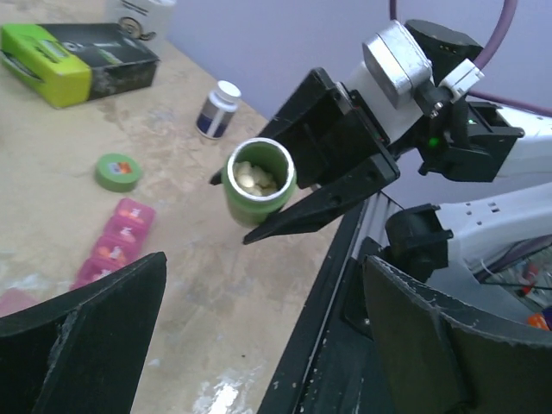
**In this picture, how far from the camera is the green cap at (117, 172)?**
39.8 centimetres

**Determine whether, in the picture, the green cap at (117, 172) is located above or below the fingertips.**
above

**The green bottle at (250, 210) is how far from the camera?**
22.1 centimetres

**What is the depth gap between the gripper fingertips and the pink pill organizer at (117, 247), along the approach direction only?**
11.4 centimetres

